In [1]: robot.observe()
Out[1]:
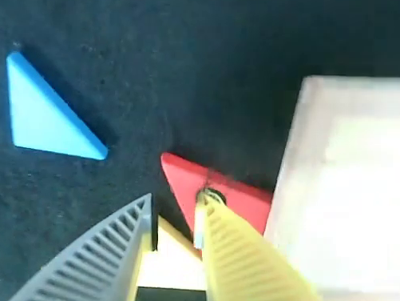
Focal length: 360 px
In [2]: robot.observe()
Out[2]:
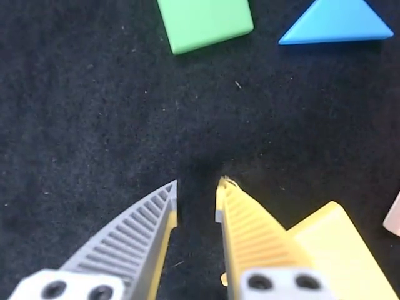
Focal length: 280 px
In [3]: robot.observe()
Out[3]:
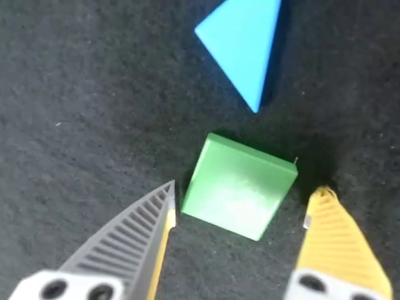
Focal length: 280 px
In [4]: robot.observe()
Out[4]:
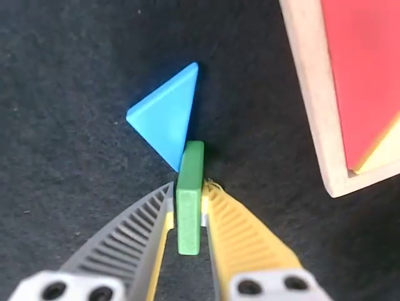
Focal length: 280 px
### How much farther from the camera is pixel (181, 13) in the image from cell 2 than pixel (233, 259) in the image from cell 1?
2.7 cm

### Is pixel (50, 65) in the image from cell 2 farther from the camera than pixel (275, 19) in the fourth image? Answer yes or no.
Yes

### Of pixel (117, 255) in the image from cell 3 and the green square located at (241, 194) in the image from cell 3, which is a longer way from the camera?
The green square located at (241, 194) in the image from cell 3

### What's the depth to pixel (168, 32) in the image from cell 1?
12.5 cm

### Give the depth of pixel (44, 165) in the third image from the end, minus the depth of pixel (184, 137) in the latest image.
2.1 cm

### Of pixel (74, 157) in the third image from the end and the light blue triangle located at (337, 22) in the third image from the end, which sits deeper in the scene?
Pixel (74, 157) in the third image from the end

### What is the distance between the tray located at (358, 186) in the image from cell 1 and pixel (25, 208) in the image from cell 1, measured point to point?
14.8 cm

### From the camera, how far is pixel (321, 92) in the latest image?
12.3 cm

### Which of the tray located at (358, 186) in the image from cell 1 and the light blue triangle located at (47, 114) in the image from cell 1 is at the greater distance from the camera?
The tray

